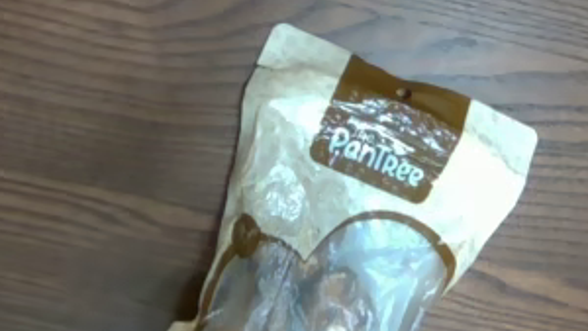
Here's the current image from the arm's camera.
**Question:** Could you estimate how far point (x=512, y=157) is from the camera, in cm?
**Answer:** 34.1

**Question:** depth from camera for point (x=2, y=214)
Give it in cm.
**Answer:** 34.6

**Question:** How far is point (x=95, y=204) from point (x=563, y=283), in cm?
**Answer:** 26.7

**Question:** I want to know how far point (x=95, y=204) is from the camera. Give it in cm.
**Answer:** 34.7

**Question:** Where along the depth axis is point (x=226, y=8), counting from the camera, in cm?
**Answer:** 34.3

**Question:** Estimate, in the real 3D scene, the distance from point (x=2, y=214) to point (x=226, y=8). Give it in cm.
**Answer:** 16.3

